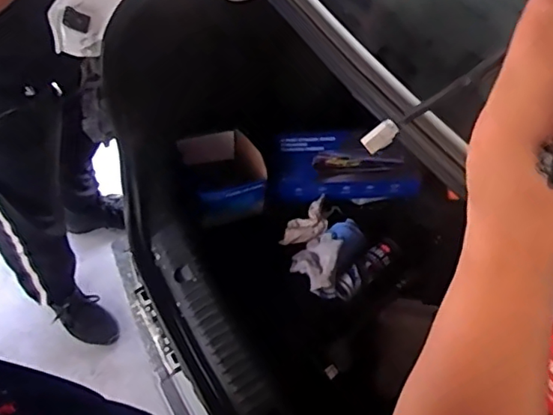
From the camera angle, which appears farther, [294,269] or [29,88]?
[294,269]

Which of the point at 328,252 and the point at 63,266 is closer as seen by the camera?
the point at 328,252

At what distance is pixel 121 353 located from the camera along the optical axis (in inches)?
68.14

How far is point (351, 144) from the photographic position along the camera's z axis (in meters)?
1.258

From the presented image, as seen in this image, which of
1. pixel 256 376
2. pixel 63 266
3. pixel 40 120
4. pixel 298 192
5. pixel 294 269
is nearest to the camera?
pixel 256 376

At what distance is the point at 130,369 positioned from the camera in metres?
1.721

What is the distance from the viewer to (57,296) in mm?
1640

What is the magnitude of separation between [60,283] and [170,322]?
77.2cm

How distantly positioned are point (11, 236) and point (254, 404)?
771mm

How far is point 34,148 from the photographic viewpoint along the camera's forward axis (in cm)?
106.0

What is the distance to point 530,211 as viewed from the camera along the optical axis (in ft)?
0.796

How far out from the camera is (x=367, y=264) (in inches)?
44.87

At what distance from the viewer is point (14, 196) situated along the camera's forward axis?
3.865ft

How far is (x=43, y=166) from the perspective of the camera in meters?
1.120

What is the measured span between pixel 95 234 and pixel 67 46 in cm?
111.1

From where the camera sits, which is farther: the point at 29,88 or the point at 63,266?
the point at 63,266

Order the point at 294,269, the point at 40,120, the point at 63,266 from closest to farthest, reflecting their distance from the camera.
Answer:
1. the point at 40,120
2. the point at 294,269
3. the point at 63,266

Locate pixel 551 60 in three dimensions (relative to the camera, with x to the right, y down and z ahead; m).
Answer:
(0.105, -0.056, 0.211)

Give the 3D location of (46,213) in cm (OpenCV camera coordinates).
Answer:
(-53.1, 1.3, 128.1)

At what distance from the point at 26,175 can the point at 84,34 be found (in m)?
0.374

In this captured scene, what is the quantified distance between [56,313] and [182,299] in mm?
882

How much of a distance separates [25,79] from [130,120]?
180 millimetres

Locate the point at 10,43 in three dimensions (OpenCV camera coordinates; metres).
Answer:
(-0.410, -0.254, 0.856)
